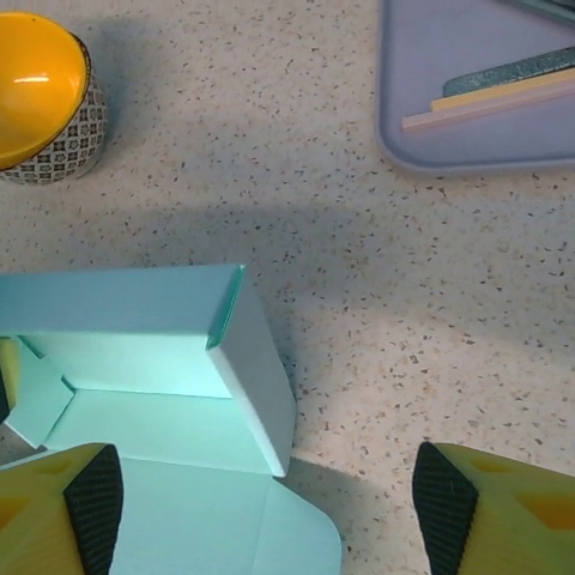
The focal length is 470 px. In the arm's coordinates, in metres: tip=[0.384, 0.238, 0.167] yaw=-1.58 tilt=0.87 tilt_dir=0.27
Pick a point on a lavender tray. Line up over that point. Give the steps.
Lavender tray: pixel (500, 120)
Spot straight below the gripper: (365, 467)
Error right in the picture: about 0.090 m
Error up in the picture: about 0.180 m
Picture right, in the arm's axes = (cos(yaw), sin(yaw)) = (cos(-1.58), sin(-1.58)) = (-0.009, -1.000)
Picture up, in the arm's axes = (-sin(yaw), cos(yaw)) = (1.000, -0.009)
Move = error right * picture right + error up * picture up = 0.090 * (-0.009, -1.000) + 0.180 * (1.000, -0.009) = (0.179, -0.092) m
New position = tip + move = (0.384, 0.238) + (0.179, -0.092) = (0.563, 0.146) m
Distance to move = sqrt(0.179^2 + (-0.092)^2) = 0.201 m
Lined up before the move (within 0.02 m)? 0.201 >= 0.02, so no
